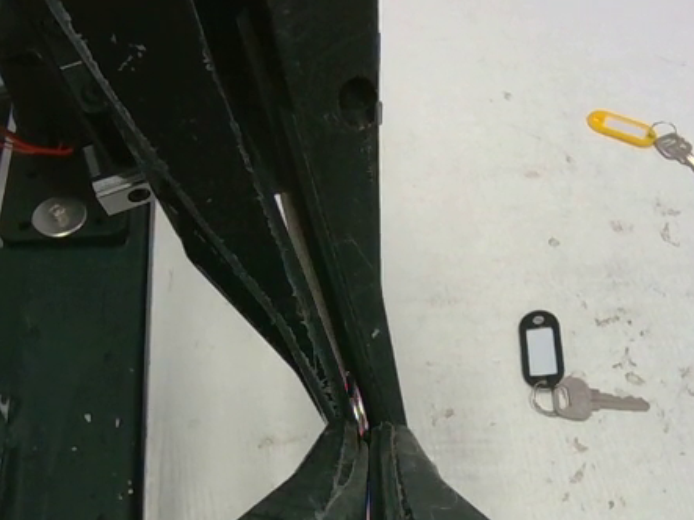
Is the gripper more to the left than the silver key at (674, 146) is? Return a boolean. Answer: true
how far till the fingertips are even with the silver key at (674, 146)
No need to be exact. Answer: 34 cm
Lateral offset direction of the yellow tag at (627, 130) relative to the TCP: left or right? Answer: right
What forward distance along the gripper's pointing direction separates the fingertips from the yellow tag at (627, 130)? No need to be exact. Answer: 35 cm
